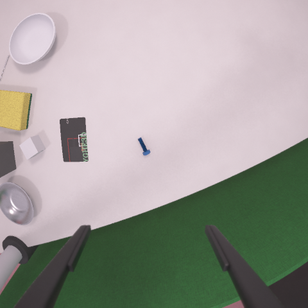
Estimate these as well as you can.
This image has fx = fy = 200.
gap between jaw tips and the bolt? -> 25.0 cm, roughly.
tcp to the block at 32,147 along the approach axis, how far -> About 22.1 cm, forward only.
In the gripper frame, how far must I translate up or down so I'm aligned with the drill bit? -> Nudge it 19.0 cm up.
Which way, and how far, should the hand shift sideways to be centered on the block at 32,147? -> It comes to 22.0 cm left.
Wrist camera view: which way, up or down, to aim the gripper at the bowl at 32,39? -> Up, toward the bowl at 32,39.
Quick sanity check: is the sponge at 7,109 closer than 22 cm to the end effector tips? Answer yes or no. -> No
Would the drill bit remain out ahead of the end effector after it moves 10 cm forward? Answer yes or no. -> Yes
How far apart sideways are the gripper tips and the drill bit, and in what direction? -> For the drill bit: 31.3 cm left.
